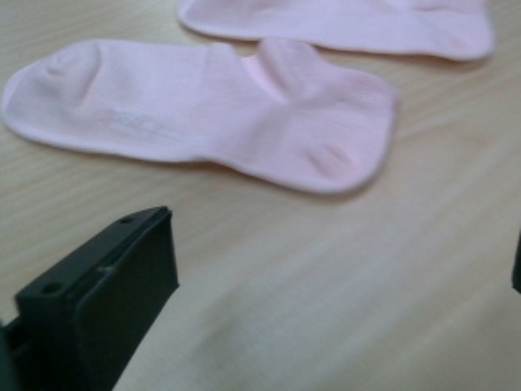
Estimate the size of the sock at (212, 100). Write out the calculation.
Physical size: about 19.0 cm
Endpoints: (24, 67), (390, 132)
Apparent size = sqrt((390 - 24)^2 + (132 - 67)^2) = 372 px
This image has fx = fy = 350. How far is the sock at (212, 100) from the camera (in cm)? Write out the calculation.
Distance from the camera = focal length * physical size / apparent size = 350 * 19.0 / 372 = 17.9 cm
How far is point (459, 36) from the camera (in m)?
0.21
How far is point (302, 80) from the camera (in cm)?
18.8
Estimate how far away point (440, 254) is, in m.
0.14
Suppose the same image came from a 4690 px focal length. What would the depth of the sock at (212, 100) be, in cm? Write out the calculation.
Distance from the camera = focal length * physical size / apparent size = 4690 * 19.0 / 372 = 239.5 cm
